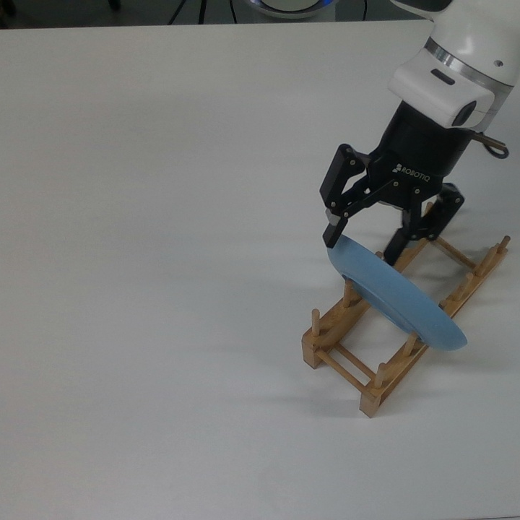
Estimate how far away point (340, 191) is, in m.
0.607
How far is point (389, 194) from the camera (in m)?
0.617
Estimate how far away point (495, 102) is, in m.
0.561
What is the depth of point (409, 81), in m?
0.515
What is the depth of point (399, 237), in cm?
67.3
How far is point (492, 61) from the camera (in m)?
0.533
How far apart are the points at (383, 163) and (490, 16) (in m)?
0.157
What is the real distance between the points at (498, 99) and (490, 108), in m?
0.010
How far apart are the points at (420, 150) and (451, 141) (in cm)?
2.9
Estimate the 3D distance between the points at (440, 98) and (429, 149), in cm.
7.5
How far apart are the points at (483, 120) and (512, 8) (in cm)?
9.6
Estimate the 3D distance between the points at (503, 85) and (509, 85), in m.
0.010
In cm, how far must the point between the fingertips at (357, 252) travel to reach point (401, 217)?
5.9
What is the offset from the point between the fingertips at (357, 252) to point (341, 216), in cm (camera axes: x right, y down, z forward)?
-1.6, -3.5, -4.8
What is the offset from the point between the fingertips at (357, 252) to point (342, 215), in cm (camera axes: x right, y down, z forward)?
-1.5, -3.5, -4.8
